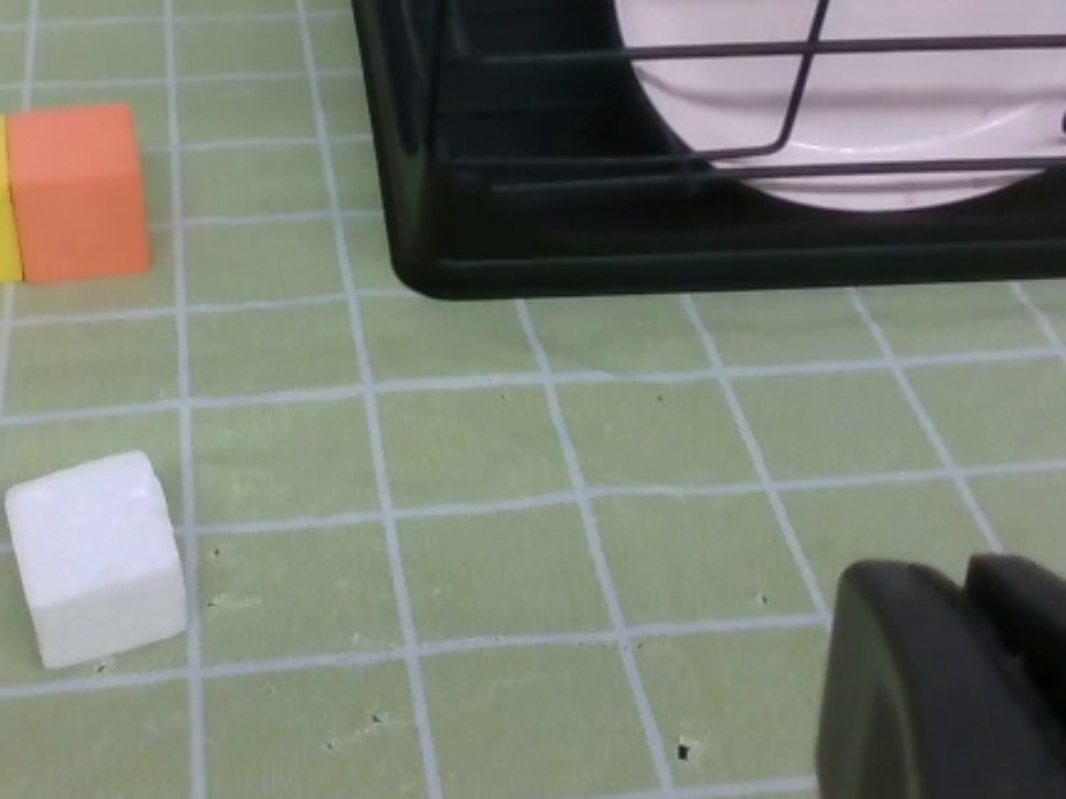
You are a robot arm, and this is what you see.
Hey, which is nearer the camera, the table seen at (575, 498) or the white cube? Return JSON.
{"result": "white cube"}
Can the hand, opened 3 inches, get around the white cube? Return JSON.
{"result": true}
